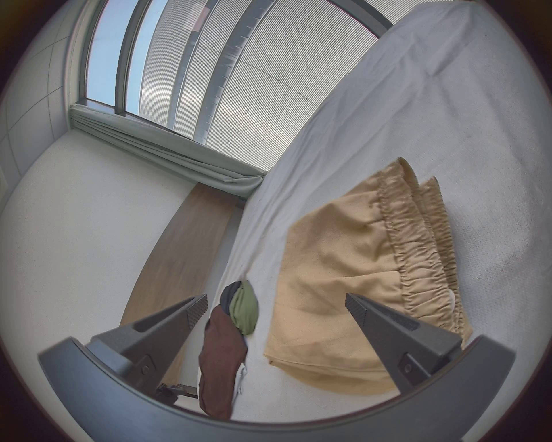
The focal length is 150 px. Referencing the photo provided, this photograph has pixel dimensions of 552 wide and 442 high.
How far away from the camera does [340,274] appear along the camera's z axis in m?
0.141

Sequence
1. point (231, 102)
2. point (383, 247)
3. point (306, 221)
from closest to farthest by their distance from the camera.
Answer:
point (383, 247), point (306, 221), point (231, 102)

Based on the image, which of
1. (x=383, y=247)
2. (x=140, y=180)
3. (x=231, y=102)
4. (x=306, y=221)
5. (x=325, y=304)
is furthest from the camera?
(x=140, y=180)

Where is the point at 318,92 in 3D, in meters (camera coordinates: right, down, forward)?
(0.272, -0.802, 0.731)

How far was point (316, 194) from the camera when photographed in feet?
1.084

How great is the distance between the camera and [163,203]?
0.987 m

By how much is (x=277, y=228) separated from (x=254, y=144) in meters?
0.841

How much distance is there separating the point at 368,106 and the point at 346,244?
367 millimetres

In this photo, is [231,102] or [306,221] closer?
[306,221]

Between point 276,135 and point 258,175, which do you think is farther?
point 258,175

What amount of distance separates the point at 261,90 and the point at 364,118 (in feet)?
2.666

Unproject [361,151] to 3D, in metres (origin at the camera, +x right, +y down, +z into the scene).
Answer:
(0.165, -0.133, 0.243)

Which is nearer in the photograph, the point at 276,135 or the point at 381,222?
the point at 381,222

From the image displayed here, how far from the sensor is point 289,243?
0.282m

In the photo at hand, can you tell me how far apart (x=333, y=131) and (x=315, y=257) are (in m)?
0.395

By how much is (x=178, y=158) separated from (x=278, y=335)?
1.276 meters

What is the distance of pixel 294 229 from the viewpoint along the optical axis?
0.285 metres

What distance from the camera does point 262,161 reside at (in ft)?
3.666

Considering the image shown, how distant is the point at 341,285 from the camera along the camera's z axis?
0.129 meters

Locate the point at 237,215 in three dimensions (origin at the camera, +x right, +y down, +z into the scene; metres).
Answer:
(-0.318, -0.047, 1.231)

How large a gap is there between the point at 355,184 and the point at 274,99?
0.922 meters

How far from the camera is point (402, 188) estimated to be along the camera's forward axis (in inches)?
3.88

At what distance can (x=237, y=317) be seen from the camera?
341 millimetres
